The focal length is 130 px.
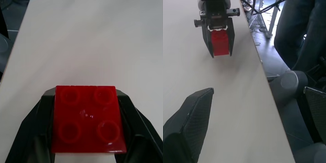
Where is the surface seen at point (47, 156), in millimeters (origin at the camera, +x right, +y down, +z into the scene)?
(-16, 34, 60)

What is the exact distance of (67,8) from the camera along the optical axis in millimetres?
221

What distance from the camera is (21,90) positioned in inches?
5.87

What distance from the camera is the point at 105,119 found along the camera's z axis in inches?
2.55

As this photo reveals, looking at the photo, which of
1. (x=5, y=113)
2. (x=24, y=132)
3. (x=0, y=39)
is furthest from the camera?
(x=0, y=39)

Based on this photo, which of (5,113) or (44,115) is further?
(5,113)

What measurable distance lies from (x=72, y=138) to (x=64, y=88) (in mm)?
24

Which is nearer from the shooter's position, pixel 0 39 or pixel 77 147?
pixel 77 147

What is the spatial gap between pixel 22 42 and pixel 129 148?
0.601ft

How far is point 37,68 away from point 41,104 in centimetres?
10.7

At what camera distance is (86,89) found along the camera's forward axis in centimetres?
7.1

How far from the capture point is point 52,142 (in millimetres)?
60

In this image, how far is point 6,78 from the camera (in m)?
0.154

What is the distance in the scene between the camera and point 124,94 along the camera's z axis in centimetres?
8.0

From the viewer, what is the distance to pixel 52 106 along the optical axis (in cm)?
6.9

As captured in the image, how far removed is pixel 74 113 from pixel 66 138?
0.012m

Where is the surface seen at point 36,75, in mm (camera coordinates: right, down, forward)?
(-55, -7, 159)

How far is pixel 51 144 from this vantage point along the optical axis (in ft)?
0.196

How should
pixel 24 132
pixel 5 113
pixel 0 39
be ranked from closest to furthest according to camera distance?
pixel 24 132 < pixel 5 113 < pixel 0 39

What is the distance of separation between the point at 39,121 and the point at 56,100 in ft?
0.045

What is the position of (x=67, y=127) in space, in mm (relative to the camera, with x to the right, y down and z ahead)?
(-7, 21, 61)

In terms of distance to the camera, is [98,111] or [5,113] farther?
[5,113]
